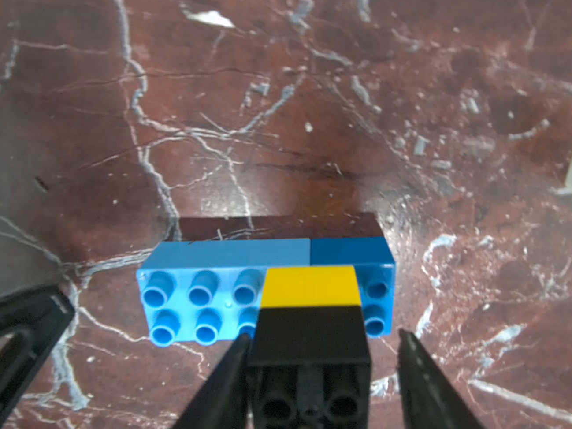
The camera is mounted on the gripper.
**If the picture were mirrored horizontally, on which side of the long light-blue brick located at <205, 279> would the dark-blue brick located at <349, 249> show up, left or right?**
Left.

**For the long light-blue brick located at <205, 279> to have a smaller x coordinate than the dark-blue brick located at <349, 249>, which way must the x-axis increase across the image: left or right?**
Right.

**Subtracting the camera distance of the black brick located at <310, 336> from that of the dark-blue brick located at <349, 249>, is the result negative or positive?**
Positive.

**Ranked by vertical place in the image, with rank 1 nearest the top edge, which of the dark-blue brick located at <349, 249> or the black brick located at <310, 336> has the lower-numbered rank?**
The dark-blue brick.

